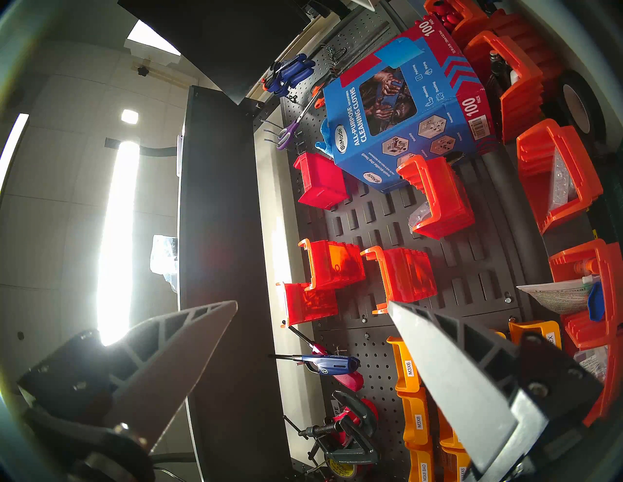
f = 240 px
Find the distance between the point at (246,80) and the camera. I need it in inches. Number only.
27.4
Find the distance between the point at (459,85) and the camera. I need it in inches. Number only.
10.4
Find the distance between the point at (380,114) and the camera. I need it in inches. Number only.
13.5
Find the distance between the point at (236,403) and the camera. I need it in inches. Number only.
24.2
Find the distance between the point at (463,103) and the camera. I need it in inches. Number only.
10.7
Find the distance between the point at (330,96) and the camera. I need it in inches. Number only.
16.6
